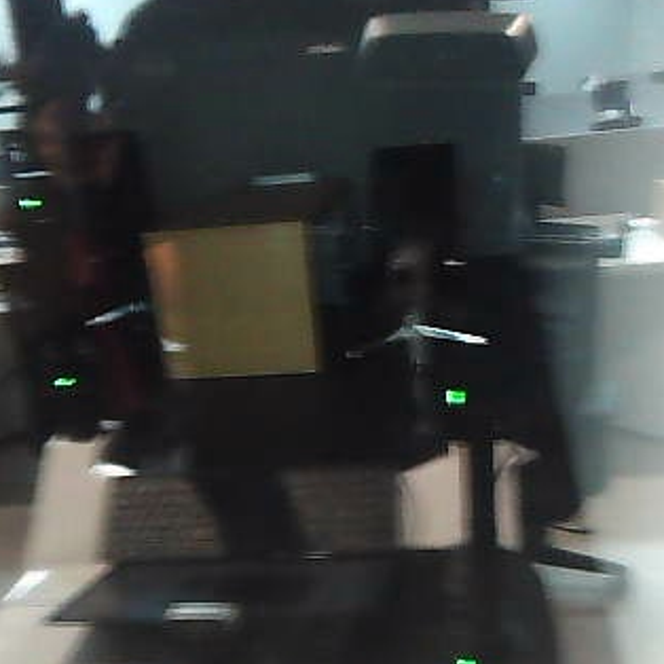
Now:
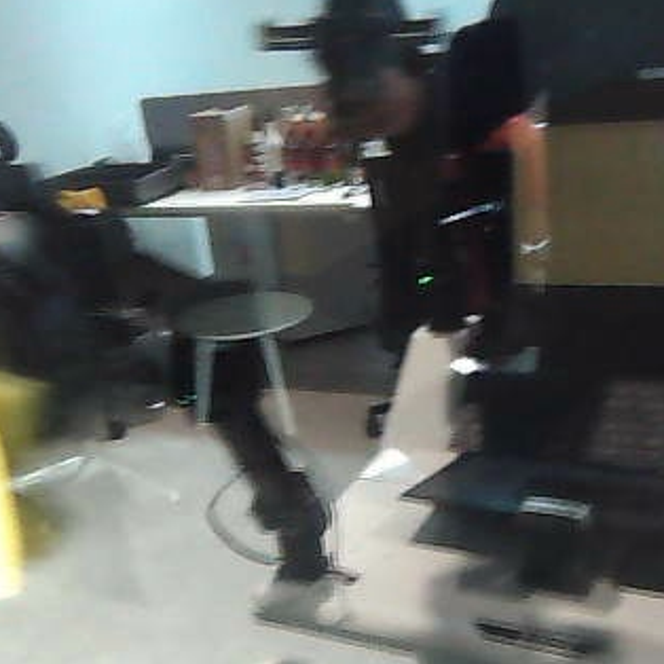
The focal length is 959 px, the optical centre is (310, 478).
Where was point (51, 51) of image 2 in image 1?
out of view
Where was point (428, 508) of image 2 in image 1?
[77, 630]
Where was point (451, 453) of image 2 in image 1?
[98, 565]
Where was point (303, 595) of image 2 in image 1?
out of view
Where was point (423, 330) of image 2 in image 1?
[57, 439]
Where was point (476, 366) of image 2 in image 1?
[118, 471]
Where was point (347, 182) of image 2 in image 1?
out of view
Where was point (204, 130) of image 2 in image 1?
out of view
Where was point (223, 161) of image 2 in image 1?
out of view
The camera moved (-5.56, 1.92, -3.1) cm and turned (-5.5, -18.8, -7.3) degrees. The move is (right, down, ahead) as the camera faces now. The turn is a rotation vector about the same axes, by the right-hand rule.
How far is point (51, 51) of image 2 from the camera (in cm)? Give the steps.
Match in image 1: out of view, so can't triangulate
Estimated depth ≈ 379.8 cm
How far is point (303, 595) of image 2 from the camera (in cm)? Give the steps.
Match in image 1: out of view, so can't triangulate
Estimated depth ≈ 118.6 cm
